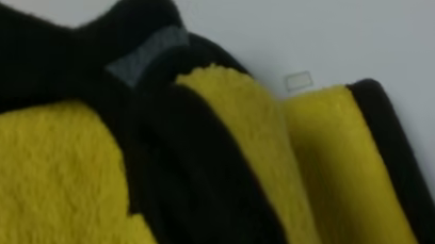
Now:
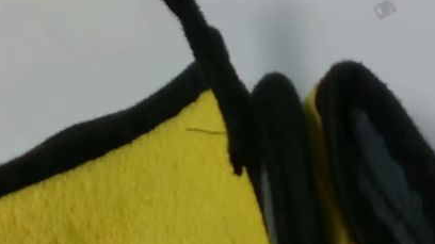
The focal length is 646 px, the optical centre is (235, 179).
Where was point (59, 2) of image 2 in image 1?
out of view
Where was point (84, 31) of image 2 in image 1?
out of view
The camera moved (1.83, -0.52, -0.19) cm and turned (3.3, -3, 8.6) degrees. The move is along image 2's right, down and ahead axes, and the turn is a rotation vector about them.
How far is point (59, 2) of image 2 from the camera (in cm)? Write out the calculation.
In image 1: out of view, so can't triangulate
Estimated depth ≈ 22.8 cm
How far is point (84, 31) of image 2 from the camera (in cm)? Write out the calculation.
In image 1: out of view, so can't triangulate
Estimated depth ≈ 22.5 cm
